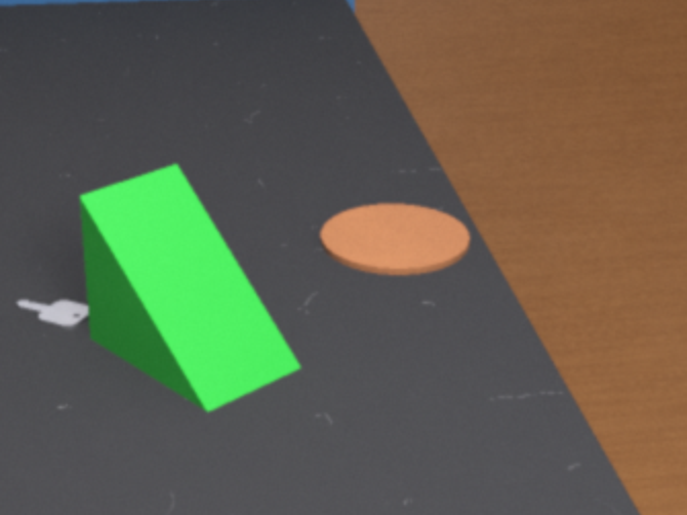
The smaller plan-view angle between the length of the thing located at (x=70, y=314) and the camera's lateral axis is 25°.
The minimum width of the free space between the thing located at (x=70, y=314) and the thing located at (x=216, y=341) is 1.4 cm.
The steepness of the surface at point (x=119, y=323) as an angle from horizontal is 90°.
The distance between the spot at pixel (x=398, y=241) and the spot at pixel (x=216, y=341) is 17.8 cm.
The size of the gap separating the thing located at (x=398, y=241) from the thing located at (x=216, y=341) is 9.6 cm.
